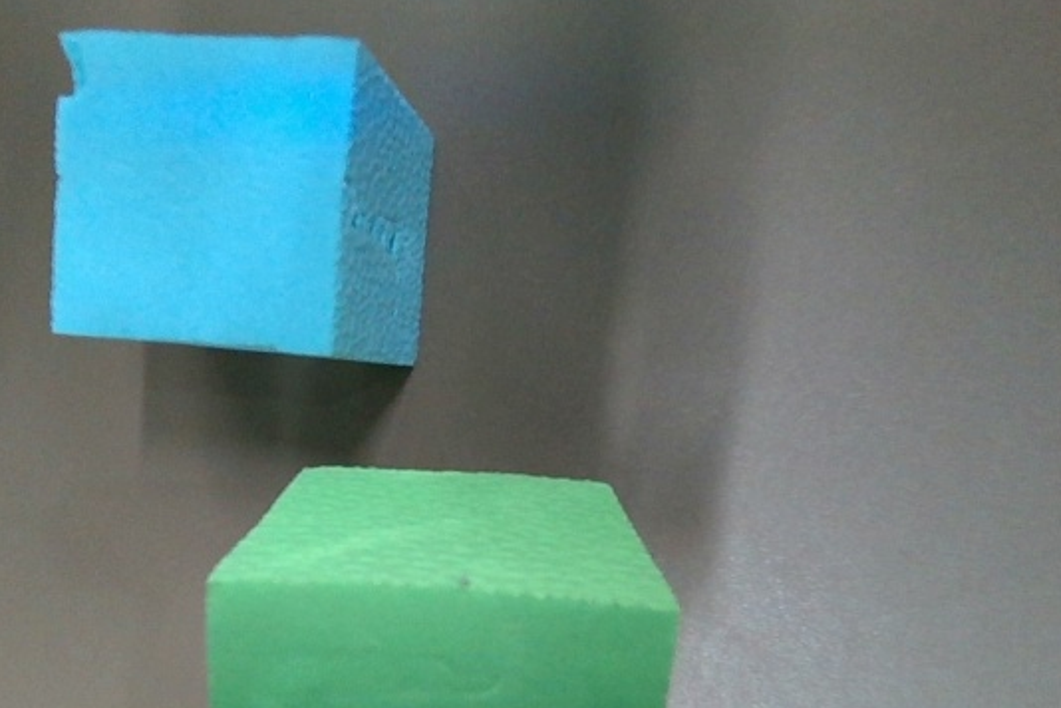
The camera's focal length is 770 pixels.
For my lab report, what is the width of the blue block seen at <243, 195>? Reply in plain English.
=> 8.0 cm or so.
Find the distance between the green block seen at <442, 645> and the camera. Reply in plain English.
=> I'd say 9.4 cm.
